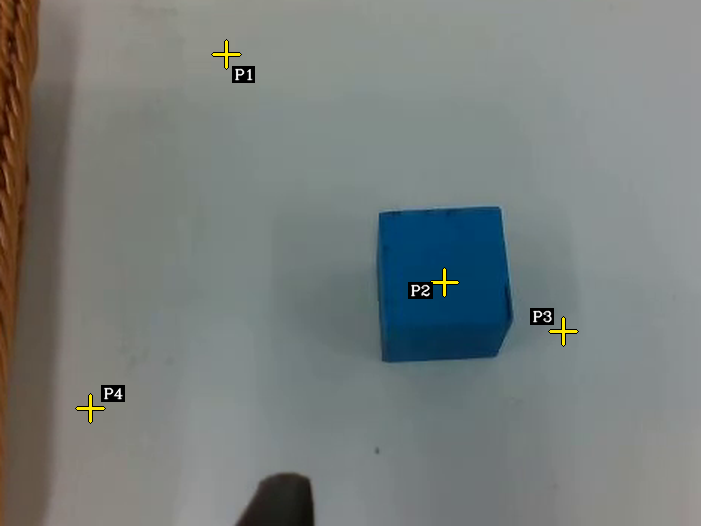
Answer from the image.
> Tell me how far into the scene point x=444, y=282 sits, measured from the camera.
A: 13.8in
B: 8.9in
A
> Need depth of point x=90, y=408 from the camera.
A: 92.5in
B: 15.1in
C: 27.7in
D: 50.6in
B
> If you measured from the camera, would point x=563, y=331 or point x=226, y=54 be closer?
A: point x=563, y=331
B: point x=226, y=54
A
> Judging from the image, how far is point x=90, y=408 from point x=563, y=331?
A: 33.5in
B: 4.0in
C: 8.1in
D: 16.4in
C
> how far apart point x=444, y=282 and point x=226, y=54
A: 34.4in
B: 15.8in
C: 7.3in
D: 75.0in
C
